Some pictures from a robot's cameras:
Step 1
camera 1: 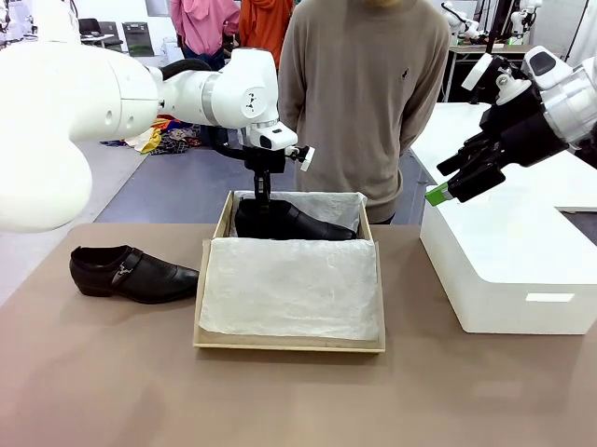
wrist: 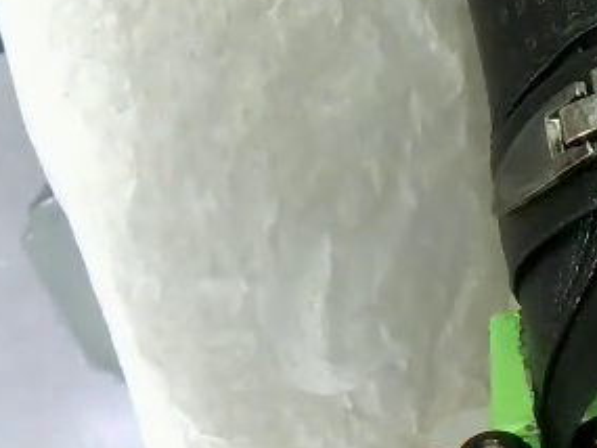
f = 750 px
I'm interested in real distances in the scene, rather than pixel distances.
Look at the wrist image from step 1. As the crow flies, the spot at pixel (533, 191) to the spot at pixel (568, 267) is 1.3 cm.
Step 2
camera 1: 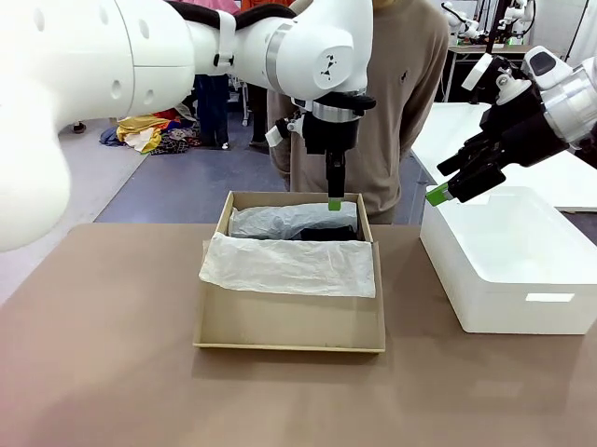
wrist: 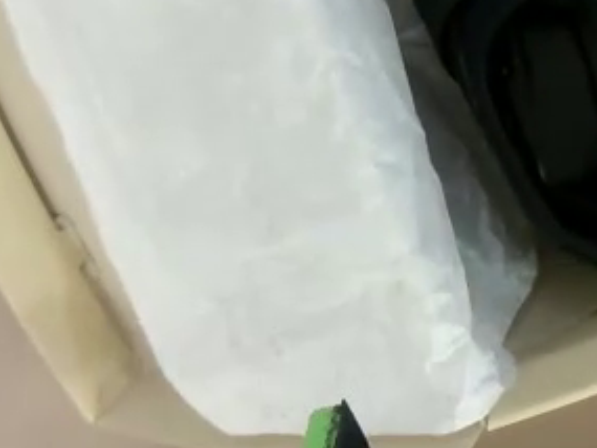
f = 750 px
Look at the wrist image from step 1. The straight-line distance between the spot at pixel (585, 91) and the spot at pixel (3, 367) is 159.3 cm.
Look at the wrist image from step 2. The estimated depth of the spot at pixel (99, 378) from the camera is 40.4 cm.
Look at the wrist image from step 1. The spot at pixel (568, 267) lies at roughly 10.5 cm from the camera.
